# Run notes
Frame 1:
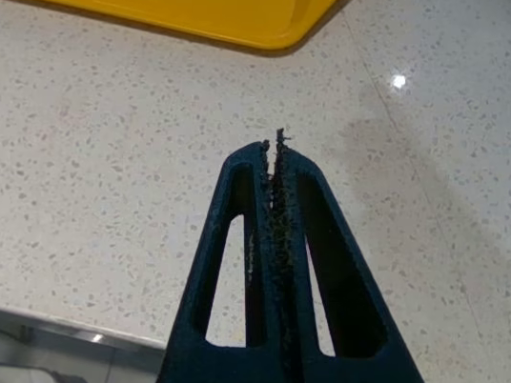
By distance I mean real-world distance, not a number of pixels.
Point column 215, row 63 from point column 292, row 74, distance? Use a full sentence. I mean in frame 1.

The straight-line distance between point column 215, row 63 and point column 292, row 74 is 48 mm.

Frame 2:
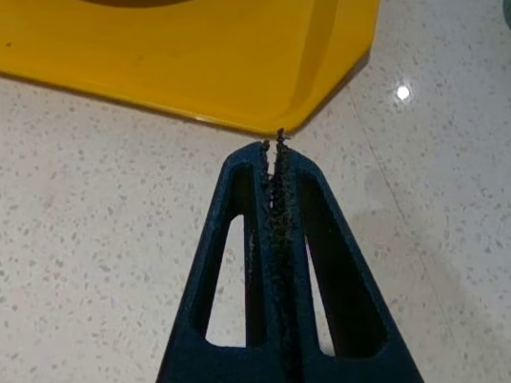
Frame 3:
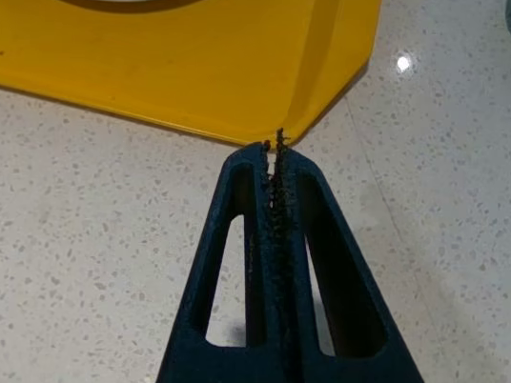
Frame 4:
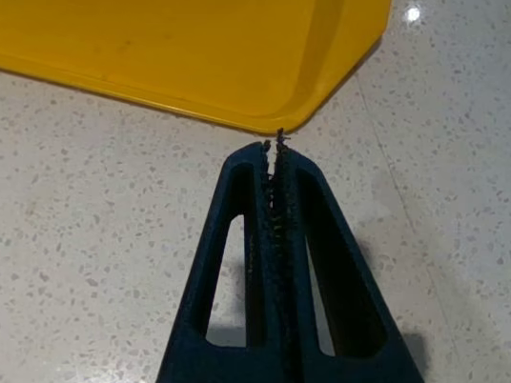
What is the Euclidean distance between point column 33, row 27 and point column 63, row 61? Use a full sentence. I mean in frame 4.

A string stretched from point column 33, row 27 to point column 63, row 61 would measure 28 mm.

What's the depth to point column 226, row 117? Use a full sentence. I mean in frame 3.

Point column 226, row 117 is at a depth of 364 mm.

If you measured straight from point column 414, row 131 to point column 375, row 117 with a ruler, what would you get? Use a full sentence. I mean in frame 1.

distance from point column 414, row 131 to point column 375, row 117 is roughly 25 mm

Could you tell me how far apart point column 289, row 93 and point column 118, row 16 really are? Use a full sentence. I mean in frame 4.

Measured point to point, point column 289, row 93 and point column 118, row 16 are 106 mm apart.

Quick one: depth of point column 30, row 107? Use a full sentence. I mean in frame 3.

From where the picture was taken, point column 30, row 107 is about 355 mm away.

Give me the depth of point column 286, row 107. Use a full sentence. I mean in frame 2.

The depth of point column 286, row 107 is 369 mm.

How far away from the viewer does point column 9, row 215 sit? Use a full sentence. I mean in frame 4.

The depth of point column 9, row 215 is 309 mm.

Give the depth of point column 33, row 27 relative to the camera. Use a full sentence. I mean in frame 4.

Measured from the camera, point column 33, row 27 is 337 mm away.

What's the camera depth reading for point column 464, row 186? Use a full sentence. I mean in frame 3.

The depth of point column 464, row 186 is 368 mm.

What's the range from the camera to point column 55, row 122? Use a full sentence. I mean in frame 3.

Point column 55, row 122 sits 353 mm from the camera.

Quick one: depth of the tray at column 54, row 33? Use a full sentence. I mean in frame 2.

Looking through the camera, the tray at column 54, row 33 is about 377 mm away.

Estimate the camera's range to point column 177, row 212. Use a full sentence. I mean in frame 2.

From the look of it, point column 177, row 212 is 341 mm from the camera.

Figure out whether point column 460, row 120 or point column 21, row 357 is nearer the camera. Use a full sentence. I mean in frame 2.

Of point column 21, row 357 and point column 460, row 120, nearest the camera position is point column 21, row 357.

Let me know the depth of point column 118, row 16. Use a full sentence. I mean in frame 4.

Seen from the camera, point column 118, row 16 lies at a depth of 343 mm.

